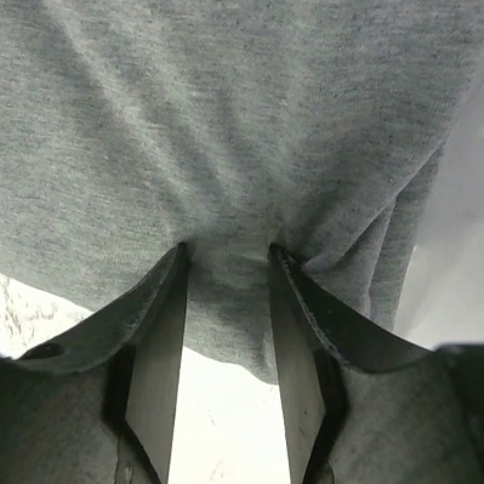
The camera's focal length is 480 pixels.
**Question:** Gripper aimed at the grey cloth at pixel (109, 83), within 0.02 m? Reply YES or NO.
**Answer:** NO.

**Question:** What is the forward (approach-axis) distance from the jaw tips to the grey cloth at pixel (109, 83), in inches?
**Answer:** 1.5 in.

